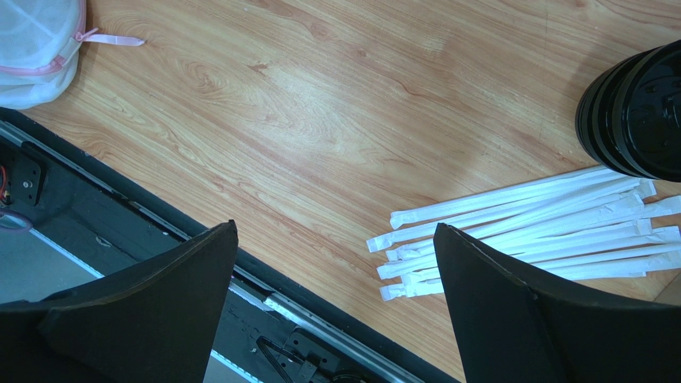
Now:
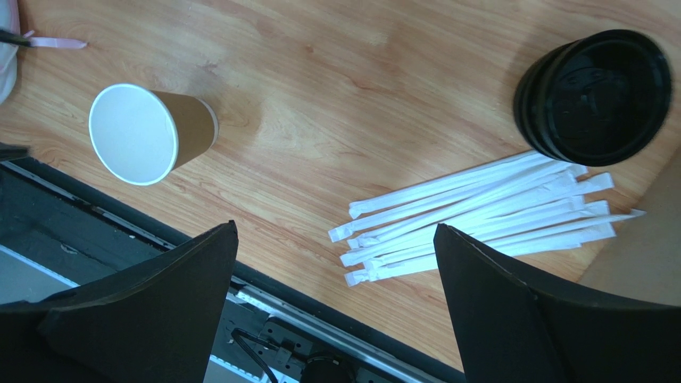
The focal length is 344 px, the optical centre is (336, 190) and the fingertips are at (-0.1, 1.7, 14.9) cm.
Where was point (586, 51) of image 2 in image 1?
[668, 59]
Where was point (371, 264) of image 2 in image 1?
[409, 279]
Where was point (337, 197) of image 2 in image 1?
[378, 206]
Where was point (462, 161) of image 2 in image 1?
[514, 175]
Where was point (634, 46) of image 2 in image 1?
out of view
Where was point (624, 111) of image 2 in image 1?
out of view
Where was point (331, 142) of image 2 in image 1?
[376, 148]
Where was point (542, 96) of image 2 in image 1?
[619, 104]
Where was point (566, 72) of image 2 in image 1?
[646, 80]
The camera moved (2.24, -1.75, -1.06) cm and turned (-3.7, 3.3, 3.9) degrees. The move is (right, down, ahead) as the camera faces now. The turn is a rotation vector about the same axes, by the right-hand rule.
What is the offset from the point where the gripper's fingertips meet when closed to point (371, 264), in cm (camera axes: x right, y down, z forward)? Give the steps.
Match in image 1: (409, 279)
Lens distortion: small
With the camera's turn undone = (409, 279) rotated by (3.7, -3.3, -3.9) degrees = (393, 250)
Shift in x = 393 - 371 = 22 px
Pixels from centre = 393 - 336 = 57 px
Depth = (focal length * move right - pixels from centre * move ahead) / shift = (344 * 2.24 - 57 * (-1.06)) / 22 = (770.56 - (-60.42)) / 22 = 830.98 / 22 = 37.8 cm
Right of the camera = (x - centre x) * depth / focal length = (371 - 336) * 37.8 / 344 = 3.8 cm
Down from the camera = (y - centre y) * depth / focal length = (264 - 190) * 37.8 / 344 = 8.1 cm
Offset = (right, down, depth) - fingertips = (3.8, 8.1, 37.8) - (-0.1, 1.7, 14.9) = (3.9, 6.4, 22.9) cm
Between the fingers? no
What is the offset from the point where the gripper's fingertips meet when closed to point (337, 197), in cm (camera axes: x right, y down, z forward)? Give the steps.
Match in image 1: (378, 206)
Lens distortion: small
With the camera's turn undone = (378, 206) rotated by (3.7, -3.3, -3.9) degrees = (358, 182)
Shift in x = 358 - 337 = 21 px
Pixels from centre = 358 - 336 = 22 px
Depth = (focal length * move right - pixels from centre * move ahead) / shift = (344 * 2.24 - 22 * (-1.06)) / 21 = (770.56 - (-23.32)) / 21 = 793.88 / 21 = 37.8 cm
Right of the camera = (x - centre x) * depth / focal length = (337 - 336) * 37.8 / 344 = 0.1 cm
Down from the camera = (y - centre y) * depth / focal length = (197 - 190) * 37.8 / 344 = 0.8 cm
Offset = (right, down, depth) - fingertips = (0.1, 0.8, 37.8) - (-0.1, 1.7, 14.9) = (0.2, -0.9, 22.9) cm
Between the fingers? no
